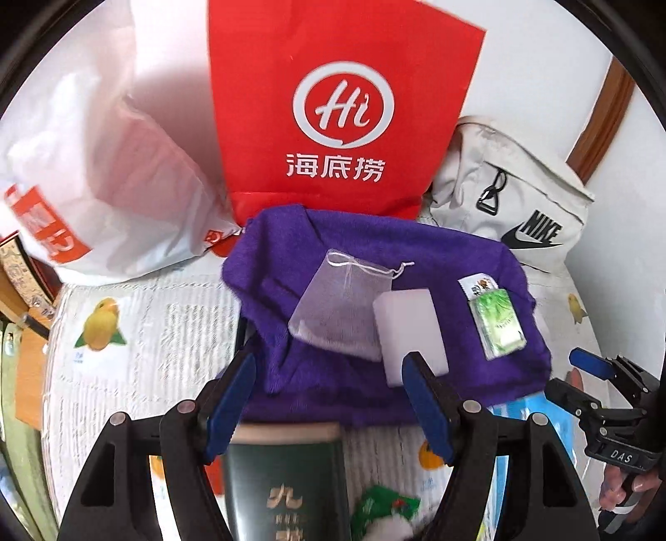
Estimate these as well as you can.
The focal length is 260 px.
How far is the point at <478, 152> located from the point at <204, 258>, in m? 0.36 m.
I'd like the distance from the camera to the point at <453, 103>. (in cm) 17 cm.
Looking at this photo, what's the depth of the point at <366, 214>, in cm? 29 cm.
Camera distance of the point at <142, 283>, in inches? 9 in.
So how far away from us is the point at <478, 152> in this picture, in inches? 10 in.
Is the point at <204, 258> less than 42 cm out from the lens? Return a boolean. True
